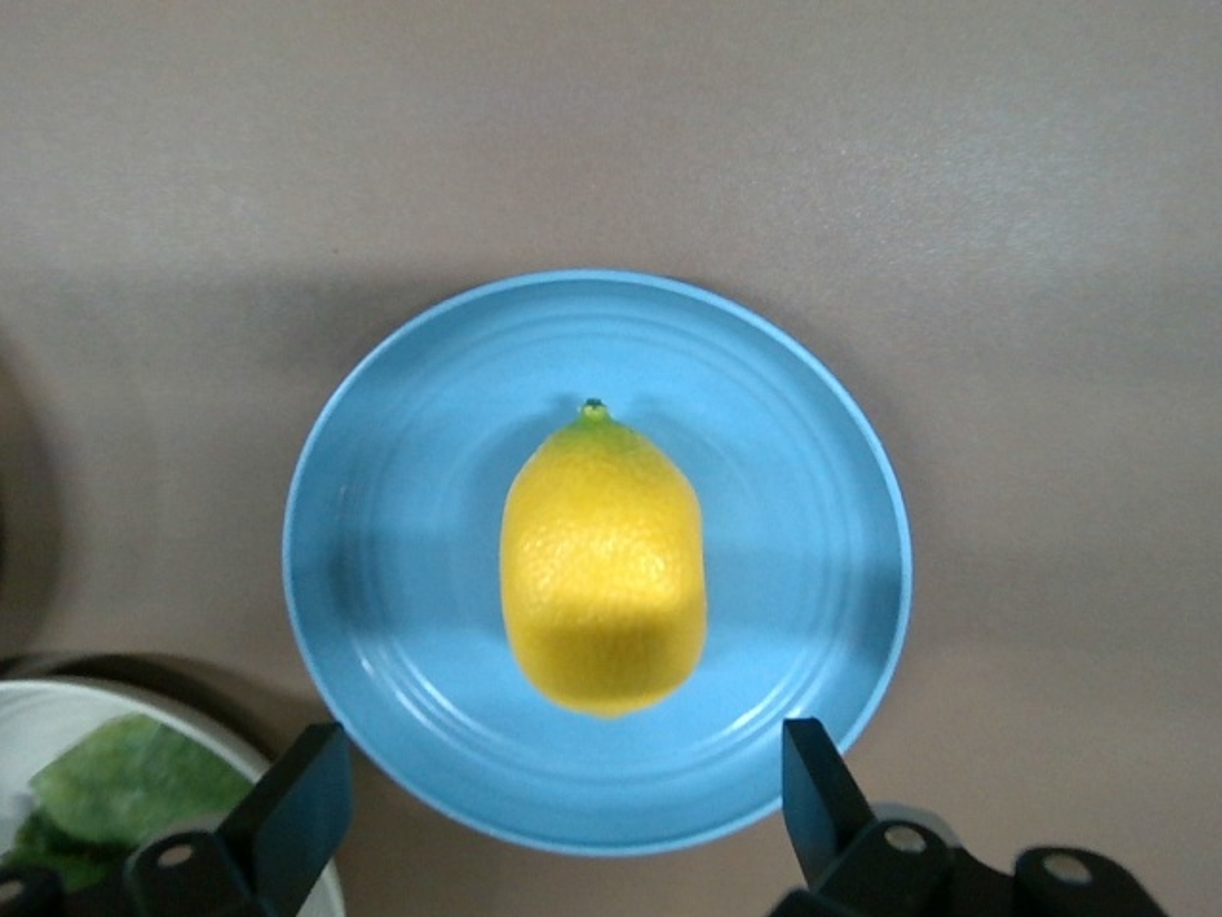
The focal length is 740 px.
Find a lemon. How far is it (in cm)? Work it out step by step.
Pixel: (602, 574)
Edge pixels: (591, 404), (612, 716)
Size in pixels = √((612 - 591)² + (716 - 404)²) = 313 px
True size ≈ 8.9 cm
Distance from the camera = focal length × true size / size in pixels = 740 × 8.9 / 313 = 21.0 cm
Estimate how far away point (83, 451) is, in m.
0.26
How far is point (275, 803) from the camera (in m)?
0.12
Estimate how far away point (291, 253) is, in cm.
24.0
